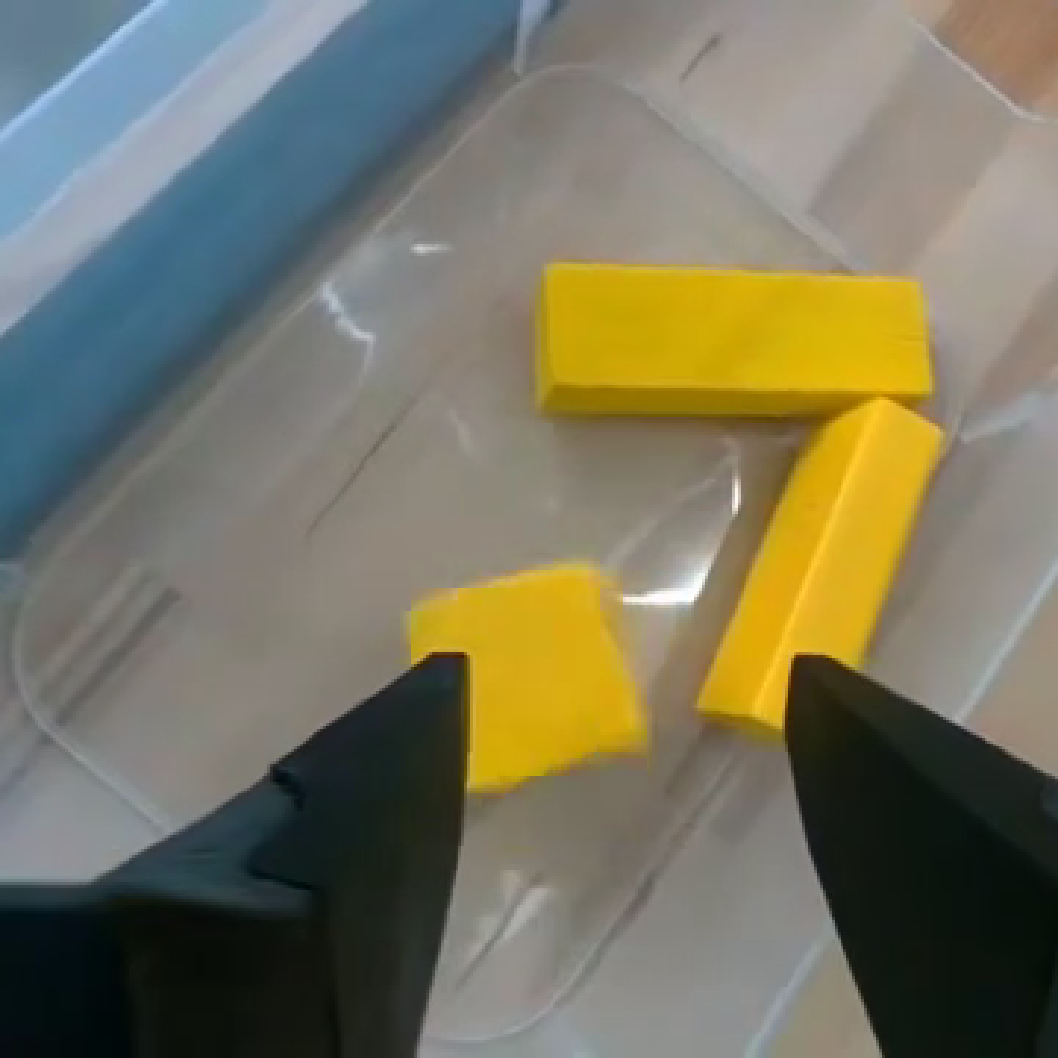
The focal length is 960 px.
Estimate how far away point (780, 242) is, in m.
0.205
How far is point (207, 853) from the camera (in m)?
0.062
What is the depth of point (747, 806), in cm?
18.3
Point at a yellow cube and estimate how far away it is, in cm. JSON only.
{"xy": [530, 683], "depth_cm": 14.5}
